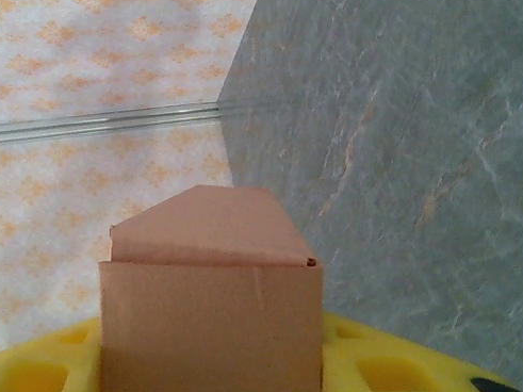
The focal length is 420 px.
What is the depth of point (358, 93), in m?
0.374
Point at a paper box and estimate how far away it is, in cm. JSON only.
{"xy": [212, 278], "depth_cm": 7.1}
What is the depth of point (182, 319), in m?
0.071
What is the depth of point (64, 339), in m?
0.078
